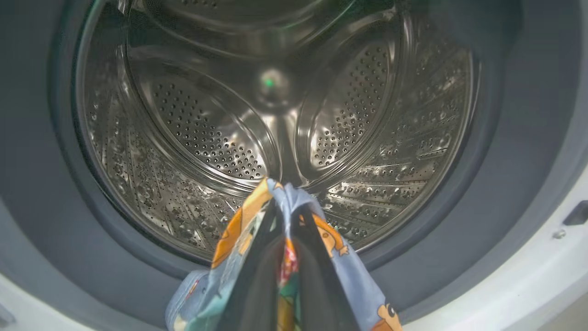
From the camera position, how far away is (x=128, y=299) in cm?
15.9

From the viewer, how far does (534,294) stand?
0.165 m

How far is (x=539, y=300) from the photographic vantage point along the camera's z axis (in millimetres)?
170

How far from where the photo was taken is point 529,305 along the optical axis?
0.562 feet

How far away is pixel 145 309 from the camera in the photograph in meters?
0.164
